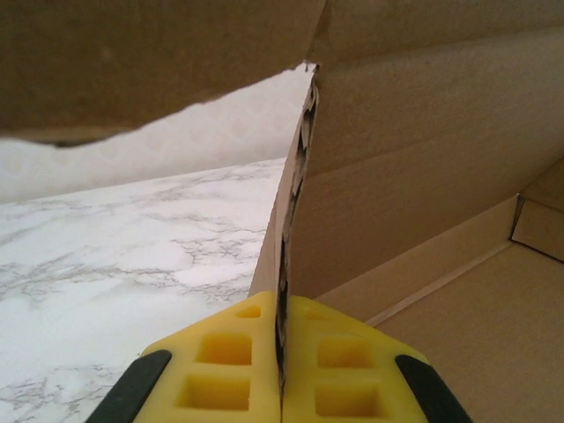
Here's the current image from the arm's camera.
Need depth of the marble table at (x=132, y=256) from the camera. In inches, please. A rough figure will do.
14 in.
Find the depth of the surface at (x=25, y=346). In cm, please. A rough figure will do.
25 cm.
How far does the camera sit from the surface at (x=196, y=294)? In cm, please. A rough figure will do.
29 cm.
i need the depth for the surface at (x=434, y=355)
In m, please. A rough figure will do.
0.22 m.
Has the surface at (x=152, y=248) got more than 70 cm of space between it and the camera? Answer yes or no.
No.
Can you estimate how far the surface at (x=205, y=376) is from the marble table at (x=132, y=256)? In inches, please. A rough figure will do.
13 in.
